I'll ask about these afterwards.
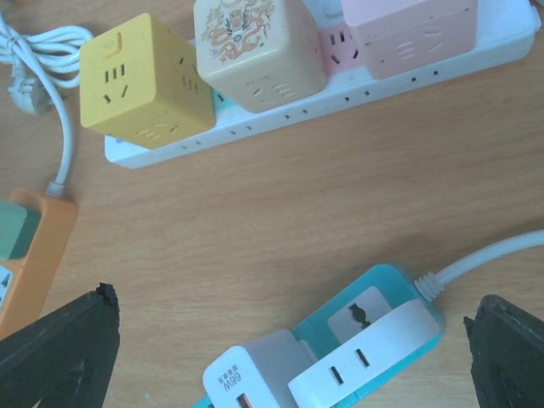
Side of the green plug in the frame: left.
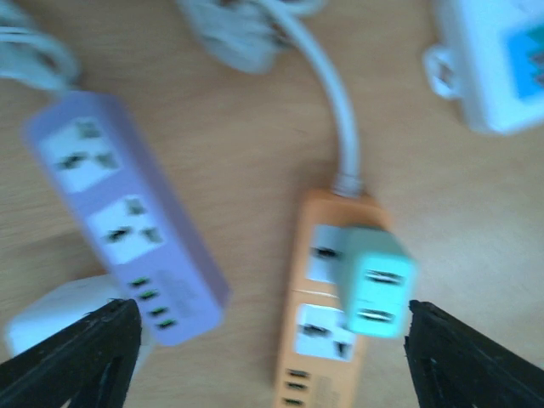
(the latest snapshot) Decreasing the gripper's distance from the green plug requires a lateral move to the right.
